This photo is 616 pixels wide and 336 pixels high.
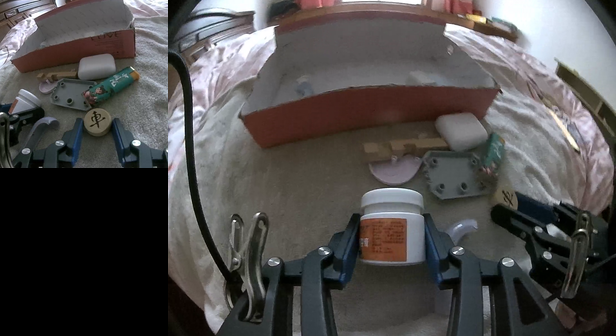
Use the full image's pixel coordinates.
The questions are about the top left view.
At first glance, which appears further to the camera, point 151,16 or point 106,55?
point 151,16

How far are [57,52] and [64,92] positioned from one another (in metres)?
0.077

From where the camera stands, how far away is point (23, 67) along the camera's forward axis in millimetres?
246

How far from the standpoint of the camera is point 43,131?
138 millimetres

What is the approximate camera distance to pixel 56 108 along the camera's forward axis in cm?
15.7

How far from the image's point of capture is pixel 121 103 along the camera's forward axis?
12.9 centimetres

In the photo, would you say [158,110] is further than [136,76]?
No

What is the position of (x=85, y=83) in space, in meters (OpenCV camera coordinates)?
(0.002, -0.001, 0.162)

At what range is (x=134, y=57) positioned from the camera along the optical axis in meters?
0.170

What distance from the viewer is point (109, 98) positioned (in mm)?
137

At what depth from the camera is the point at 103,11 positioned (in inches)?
10.12

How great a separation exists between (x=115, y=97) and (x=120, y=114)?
25mm

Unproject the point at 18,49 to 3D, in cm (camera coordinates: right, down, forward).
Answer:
(-17.9, -9.5, 26.5)

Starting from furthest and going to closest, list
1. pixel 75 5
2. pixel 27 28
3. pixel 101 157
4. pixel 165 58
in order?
pixel 27 28, pixel 75 5, pixel 165 58, pixel 101 157

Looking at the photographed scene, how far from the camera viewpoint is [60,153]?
0.069m

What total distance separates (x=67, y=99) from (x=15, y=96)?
146 millimetres

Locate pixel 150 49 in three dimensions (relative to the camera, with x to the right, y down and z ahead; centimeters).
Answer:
(11.7, -6.4, 17.2)

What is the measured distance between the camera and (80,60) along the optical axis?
20.0 centimetres

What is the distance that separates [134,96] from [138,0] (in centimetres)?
51.6

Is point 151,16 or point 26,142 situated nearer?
point 26,142

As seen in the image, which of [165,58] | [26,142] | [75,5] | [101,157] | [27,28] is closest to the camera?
[101,157]

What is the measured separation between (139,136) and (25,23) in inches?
35.77
